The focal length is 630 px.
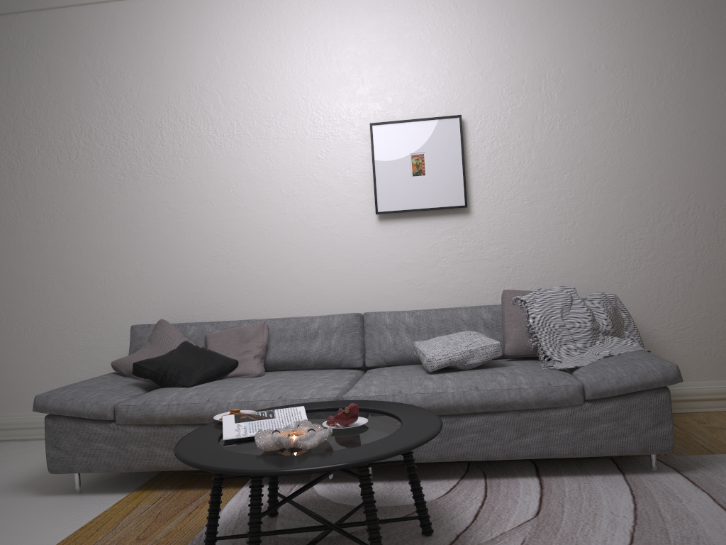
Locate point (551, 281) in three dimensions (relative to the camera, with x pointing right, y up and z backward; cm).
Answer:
(102, -5, -391)

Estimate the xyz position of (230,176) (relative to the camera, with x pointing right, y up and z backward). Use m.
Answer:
(-1.04, 0.64, -4.13)

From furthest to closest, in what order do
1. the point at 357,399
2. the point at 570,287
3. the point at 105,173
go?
the point at 105,173
the point at 570,287
the point at 357,399

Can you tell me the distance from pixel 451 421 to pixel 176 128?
2.70 metres

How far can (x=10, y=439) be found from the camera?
14.2ft

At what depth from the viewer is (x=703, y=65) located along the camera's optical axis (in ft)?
12.4

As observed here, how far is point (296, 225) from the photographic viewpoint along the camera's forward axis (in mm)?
4090

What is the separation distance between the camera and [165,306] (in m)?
4.20

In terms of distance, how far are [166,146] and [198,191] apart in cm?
37

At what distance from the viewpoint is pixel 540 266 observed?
12.9 ft

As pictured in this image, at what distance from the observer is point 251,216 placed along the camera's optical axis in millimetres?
4121

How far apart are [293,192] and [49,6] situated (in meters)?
2.10

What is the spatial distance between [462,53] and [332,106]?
887mm

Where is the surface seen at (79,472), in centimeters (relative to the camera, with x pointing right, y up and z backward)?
(-151, -97, -306)

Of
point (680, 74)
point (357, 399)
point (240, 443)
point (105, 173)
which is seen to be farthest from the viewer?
point (105, 173)

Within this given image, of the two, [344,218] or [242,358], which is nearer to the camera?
[242,358]

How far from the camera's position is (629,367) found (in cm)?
283

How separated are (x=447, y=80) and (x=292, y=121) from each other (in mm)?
1031

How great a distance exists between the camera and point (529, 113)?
3914 mm

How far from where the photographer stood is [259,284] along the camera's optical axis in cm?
412

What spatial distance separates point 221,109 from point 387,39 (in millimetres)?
1175

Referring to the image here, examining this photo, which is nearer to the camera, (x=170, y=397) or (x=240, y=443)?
(x=240, y=443)

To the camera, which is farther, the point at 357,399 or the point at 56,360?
the point at 56,360
